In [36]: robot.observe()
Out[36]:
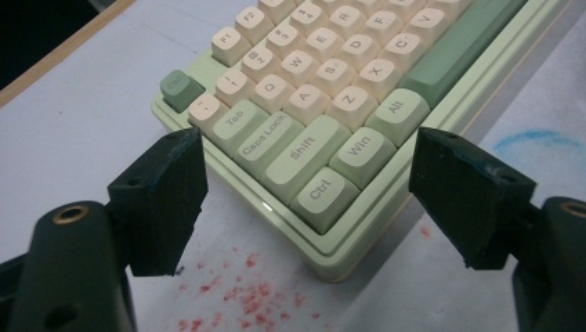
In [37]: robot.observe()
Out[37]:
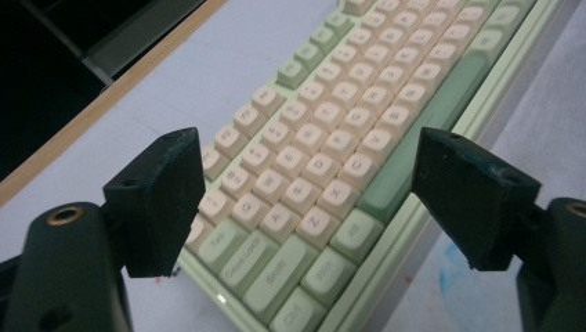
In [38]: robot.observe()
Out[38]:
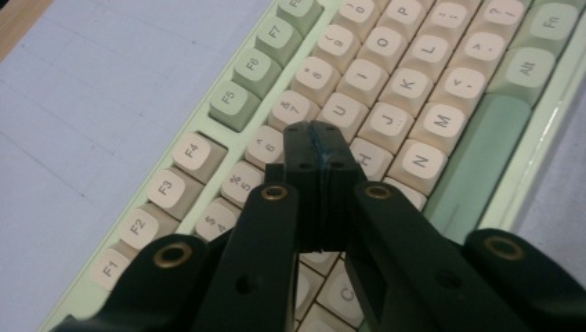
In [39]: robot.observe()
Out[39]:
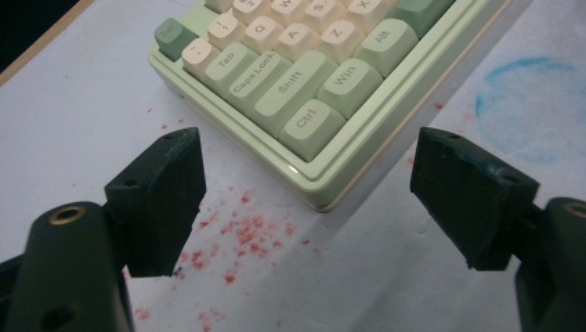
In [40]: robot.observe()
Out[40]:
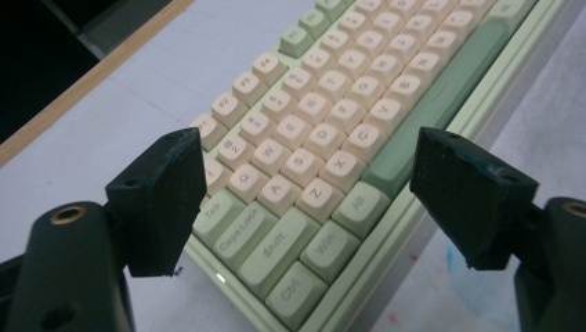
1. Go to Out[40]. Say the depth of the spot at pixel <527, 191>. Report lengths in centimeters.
7.4 centimetres
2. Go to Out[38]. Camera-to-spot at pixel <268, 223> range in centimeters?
6.7 centimetres
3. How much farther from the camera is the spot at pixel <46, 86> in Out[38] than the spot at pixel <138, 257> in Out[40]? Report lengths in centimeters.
13.4 centimetres
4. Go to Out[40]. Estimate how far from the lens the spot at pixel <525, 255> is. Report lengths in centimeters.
7.4 centimetres
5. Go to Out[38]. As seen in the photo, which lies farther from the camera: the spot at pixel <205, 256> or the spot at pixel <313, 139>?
the spot at pixel <313, 139>
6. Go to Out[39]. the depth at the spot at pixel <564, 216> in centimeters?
6.7 centimetres
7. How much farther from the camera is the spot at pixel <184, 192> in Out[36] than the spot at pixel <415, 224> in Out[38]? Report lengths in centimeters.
2.3 centimetres
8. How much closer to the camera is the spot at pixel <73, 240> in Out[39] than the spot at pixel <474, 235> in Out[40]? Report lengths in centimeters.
2.2 centimetres
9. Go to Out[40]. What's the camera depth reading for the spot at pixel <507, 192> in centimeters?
7.4 centimetres
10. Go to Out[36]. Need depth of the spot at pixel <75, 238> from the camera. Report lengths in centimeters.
6.2 centimetres
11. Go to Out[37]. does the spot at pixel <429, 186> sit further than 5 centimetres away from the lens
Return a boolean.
true
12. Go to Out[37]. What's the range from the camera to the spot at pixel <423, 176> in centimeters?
10.6 centimetres
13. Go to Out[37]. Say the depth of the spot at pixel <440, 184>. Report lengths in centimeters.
9.7 centimetres
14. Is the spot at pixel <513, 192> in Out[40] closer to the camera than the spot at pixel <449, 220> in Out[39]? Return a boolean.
true
